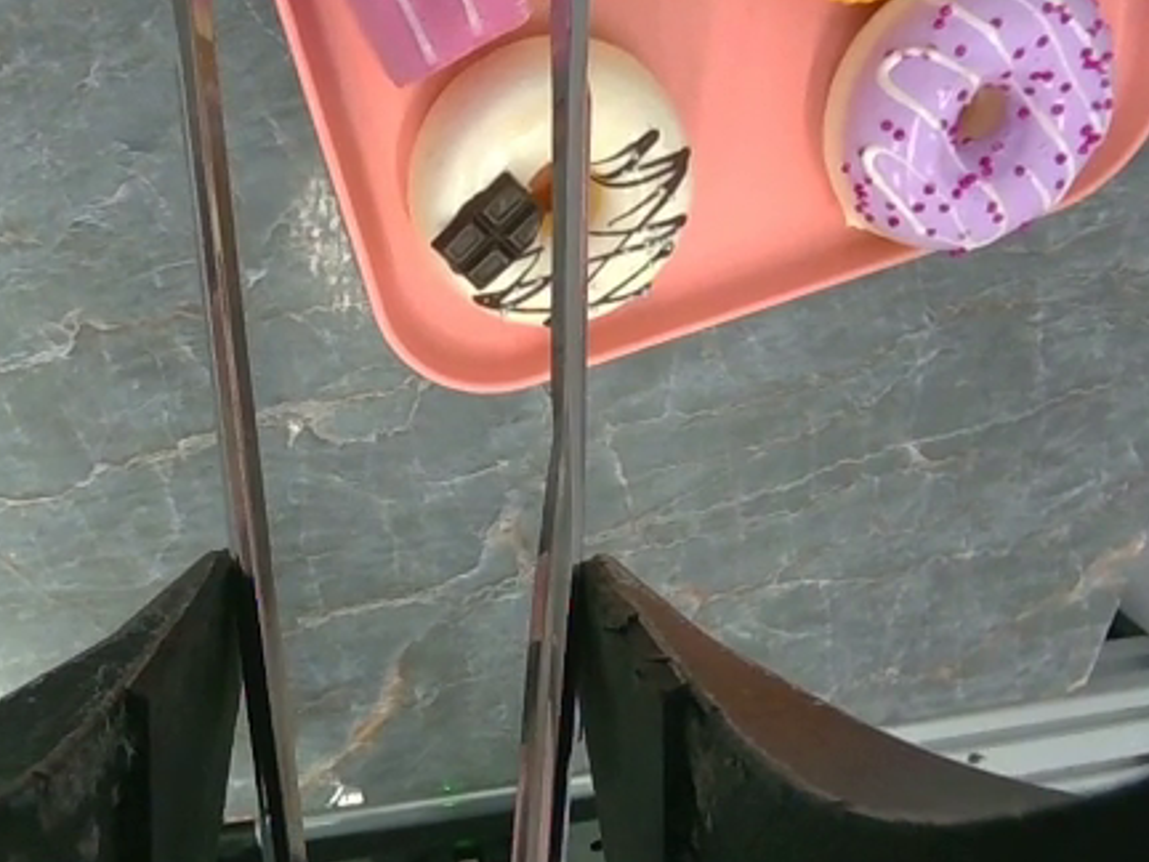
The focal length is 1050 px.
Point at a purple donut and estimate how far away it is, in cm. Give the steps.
Position in the image: (977, 102)
Endpoints: (831, 105), (1113, 105)
Apparent size = 1113 - 831 = 282 px
Real size ≈ 6.6 cm
Depth = focal length · real size / apparent size = 1050 · 6.6 / 282 = 24.6 cm
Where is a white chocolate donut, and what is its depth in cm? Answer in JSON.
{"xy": [488, 123], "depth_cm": 22.6}
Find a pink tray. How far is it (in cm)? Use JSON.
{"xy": [740, 43], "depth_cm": 25.6}
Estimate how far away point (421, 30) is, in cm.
21.5
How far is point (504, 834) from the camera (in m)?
0.382
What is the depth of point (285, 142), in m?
0.250
